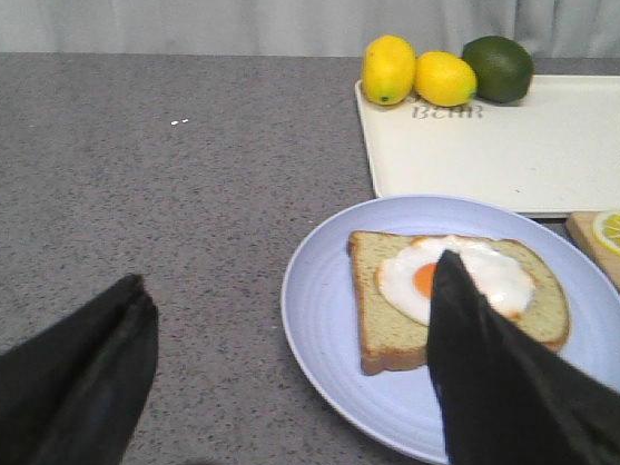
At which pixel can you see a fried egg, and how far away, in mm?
(494,279), 373 mm

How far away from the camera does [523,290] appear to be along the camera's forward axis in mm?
367

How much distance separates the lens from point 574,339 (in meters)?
0.372

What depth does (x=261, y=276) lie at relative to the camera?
0.417m

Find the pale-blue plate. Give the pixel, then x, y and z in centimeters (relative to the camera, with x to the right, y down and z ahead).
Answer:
(332, 320), at (1.5, 6.0, 37.8)

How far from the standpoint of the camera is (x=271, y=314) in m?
0.391

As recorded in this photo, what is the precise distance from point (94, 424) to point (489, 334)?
0.064 metres

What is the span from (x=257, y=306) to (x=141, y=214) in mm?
147

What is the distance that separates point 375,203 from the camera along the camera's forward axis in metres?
0.439

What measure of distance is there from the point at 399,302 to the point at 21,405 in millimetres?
309

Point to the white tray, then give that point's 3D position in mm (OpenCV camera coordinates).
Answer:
[504, 148], at (200, -86, 559)

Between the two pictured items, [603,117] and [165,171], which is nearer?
[165,171]

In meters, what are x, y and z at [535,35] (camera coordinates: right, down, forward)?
(0.301, -0.263, 0.720)

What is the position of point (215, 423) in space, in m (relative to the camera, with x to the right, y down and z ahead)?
(-0.055, 0.111, 0.329)

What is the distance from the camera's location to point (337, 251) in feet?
1.372

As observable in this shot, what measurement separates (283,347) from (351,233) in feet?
0.349

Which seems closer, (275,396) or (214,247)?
(275,396)

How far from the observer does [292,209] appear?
47.8 cm

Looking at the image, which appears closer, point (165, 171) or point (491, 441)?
point (491, 441)

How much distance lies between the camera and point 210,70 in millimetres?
683
